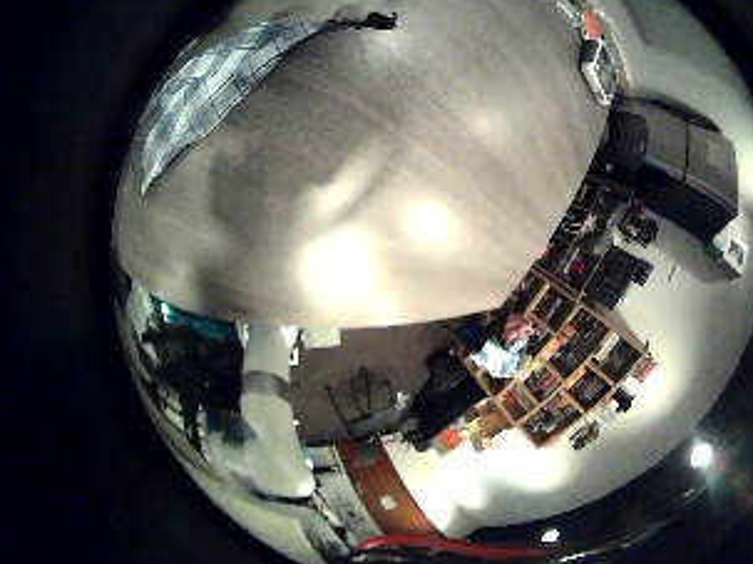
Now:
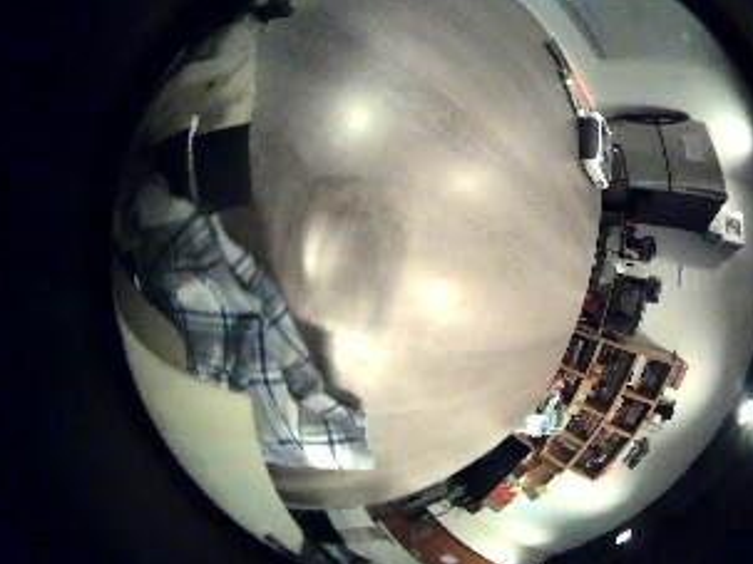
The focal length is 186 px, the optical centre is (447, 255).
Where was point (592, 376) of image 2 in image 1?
[562, 337]
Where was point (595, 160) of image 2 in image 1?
[591, 63]
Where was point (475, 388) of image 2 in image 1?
[438, 154]
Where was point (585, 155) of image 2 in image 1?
[582, 60]
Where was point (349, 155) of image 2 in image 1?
out of view
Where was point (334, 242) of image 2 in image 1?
out of view
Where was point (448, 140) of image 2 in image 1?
out of view
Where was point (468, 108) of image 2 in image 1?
out of view
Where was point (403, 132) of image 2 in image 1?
out of view
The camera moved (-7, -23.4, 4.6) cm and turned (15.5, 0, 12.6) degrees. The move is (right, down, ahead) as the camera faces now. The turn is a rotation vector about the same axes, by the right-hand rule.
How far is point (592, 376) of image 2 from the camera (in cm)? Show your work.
In image 1: (562, 337)
Lens distortion: too large to triangulate
Estimated depth: about 123.8 cm
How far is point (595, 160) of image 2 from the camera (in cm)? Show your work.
In image 1: (591, 63)
Lens distortion: too large to triangulate
Estimated depth: about 29.1 cm
